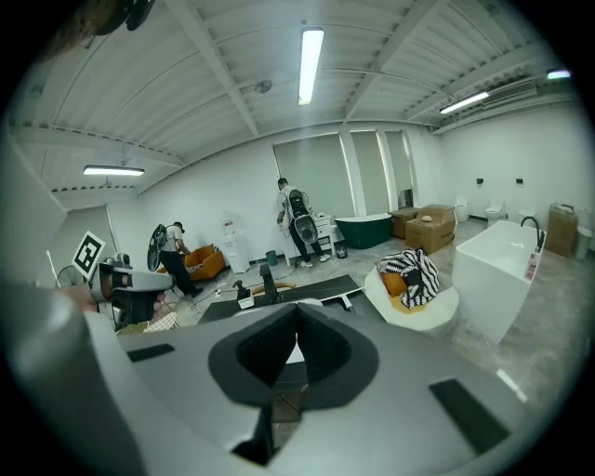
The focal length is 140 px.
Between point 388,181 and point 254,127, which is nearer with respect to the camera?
point 254,127

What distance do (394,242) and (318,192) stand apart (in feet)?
6.02

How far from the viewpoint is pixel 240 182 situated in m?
2.73

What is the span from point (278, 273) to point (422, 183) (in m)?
3.98

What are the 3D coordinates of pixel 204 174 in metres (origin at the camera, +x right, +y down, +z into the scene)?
(-2.005, -1.362, 2.636)

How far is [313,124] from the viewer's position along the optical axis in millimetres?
2336

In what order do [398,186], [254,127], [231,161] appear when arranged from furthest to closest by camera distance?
[398,186], [231,161], [254,127]

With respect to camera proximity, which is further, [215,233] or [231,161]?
[215,233]

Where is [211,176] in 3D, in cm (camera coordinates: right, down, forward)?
(-183.9, -130.5, 265.6)

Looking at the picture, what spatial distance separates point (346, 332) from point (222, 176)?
333.8cm

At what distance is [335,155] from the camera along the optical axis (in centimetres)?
276.3

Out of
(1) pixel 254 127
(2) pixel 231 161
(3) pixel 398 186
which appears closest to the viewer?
(1) pixel 254 127

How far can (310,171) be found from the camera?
2.81 meters

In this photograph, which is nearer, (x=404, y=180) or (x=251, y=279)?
(x=251, y=279)

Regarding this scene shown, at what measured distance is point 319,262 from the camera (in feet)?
8.07

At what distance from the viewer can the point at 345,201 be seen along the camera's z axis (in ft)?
9.75

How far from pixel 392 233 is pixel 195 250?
171.35 inches

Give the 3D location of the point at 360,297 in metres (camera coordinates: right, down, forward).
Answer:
(0.264, 0.251, 0.525)

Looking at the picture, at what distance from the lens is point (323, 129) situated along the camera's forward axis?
2.57 meters

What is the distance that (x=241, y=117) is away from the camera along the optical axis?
182.9 centimetres

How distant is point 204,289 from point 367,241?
128.53 inches

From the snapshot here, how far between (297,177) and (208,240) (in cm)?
245.5

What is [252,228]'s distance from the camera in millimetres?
2945
